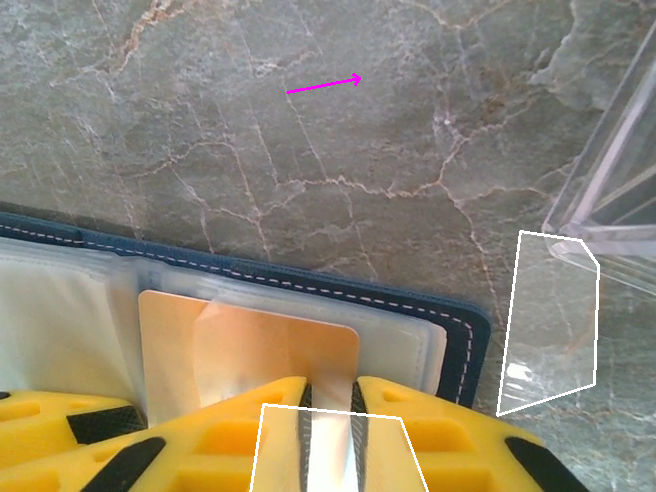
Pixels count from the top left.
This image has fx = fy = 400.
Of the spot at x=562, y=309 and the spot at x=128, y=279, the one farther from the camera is the spot at x=128, y=279.
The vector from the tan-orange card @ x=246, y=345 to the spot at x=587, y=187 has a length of 7.7cm.
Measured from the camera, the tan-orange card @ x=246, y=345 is 9.4cm away.
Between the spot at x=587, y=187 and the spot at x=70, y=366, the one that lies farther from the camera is the spot at x=70, y=366.
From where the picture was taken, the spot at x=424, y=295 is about 8.5cm away.
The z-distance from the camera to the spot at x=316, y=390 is 9.4cm.
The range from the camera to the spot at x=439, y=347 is 8.4cm.
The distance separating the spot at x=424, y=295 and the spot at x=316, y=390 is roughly 3.4cm.
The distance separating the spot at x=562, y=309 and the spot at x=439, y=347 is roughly 2.5cm.
